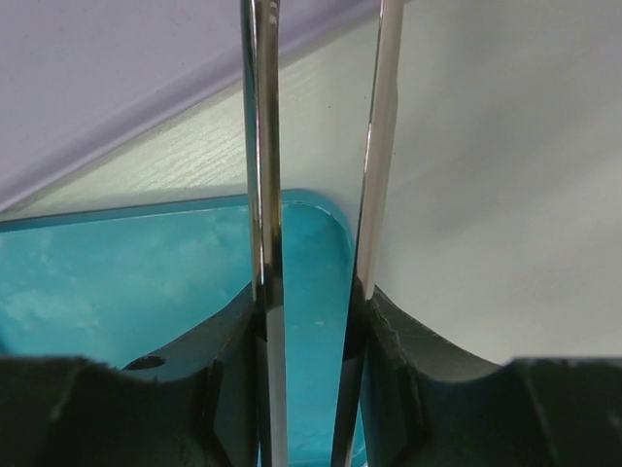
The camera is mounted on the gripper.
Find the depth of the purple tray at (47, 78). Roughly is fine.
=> Around 14 centimetres.
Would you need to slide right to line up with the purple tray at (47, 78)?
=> No.
